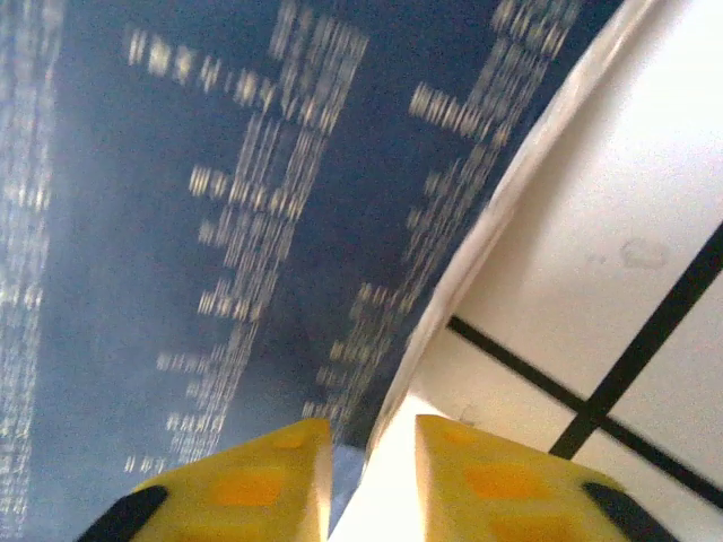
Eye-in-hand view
So how far away from us is the point at (x=365, y=325) in this picture?
Answer: 91 millimetres
Please tell me the depth of the point at (x=428, y=360) as seen from the camera.
Answer: 101 millimetres
I'm trying to tell which is farther from the camera, the point at (x=476, y=398) or the point at (x=432, y=27).
Answer: the point at (x=476, y=398)
